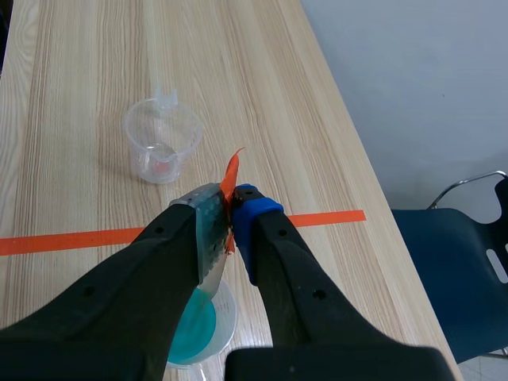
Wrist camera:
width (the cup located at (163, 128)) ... 0.091 m.
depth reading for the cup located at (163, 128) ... 0.484 m.
